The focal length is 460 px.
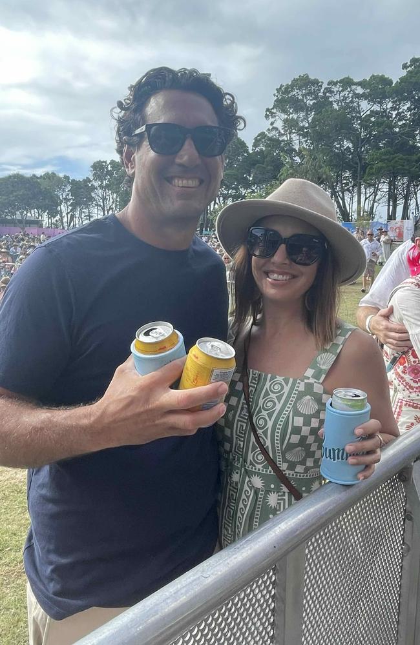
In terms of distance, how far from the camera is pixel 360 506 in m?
1.31

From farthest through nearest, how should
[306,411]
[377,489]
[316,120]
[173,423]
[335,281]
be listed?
[316,120]
[335,281]
[306,411]
[377,489]
[173,423]

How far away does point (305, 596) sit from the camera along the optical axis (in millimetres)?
1127

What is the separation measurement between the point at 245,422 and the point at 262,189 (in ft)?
186

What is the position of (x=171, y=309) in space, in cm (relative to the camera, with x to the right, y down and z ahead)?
(-14, -5, 167)

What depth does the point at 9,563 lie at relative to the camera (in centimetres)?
347

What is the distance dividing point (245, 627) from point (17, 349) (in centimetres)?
95

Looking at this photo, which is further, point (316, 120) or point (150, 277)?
point (316, 120)

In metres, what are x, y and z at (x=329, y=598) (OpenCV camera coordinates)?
(0.31, 0.73, 1.21)

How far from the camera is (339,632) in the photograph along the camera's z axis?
1262 mm

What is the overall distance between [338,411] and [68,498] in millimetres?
938

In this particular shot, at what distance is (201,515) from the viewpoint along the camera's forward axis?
67.1 inches

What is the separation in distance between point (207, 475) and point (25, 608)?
2.24 m

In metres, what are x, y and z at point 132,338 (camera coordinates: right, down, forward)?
(-0.26, 0.06, 1.55)

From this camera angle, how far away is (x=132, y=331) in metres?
1.56

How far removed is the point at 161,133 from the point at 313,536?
1.44 m

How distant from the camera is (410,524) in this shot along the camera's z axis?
1.54 m

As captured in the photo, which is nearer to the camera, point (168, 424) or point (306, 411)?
point (168, 424)

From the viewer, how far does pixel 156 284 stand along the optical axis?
1.65 m

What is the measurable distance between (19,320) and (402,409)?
76.4 inches

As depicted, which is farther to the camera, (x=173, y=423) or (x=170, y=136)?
(x=170, y=136)

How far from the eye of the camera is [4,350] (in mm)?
1369

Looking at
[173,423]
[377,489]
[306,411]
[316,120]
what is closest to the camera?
[173,423]
